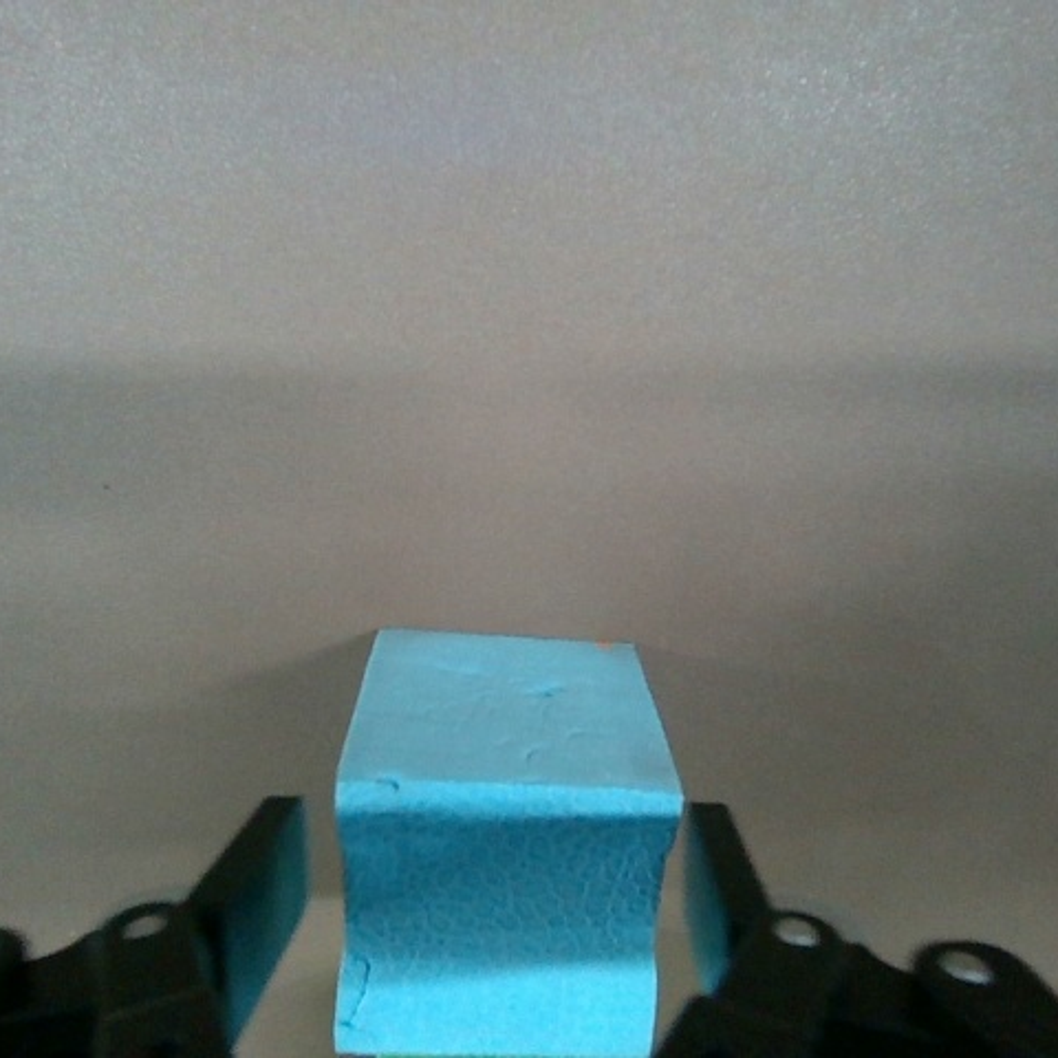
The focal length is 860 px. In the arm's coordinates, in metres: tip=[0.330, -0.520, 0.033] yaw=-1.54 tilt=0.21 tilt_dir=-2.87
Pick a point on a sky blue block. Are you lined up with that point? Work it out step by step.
Sky blue block: at (510, 803)
Spot straight below the gripper: (495, 861)
Error right in the image ≈ 0.003 m
Error up in the image ≈ 0.026 m
Image right, in the arm's axes = (cos(yaw), sin(yaw)) = (cos(-1.54), sin(-1.54)) = (0.031, -1.000)
Image up, in the arm's axes = (-sin(yaw), cos(yaw)) = (1.000, 0.031)
Move = error right × image right + error up × image up = 0.003 × (0.031, -1.000) + 0.026 × (1.000, 0.031) = (0.026, -0.002) m
Target = tip + move = (0.330, -0.520) + (0.026, -0.002) = (0.356, -0.522) m
Length of the move = √(0.026² + (-0.002)²) = 0.026 m
Lined up (within 0.02 m)? 0.026 ≥ 0.02, so no
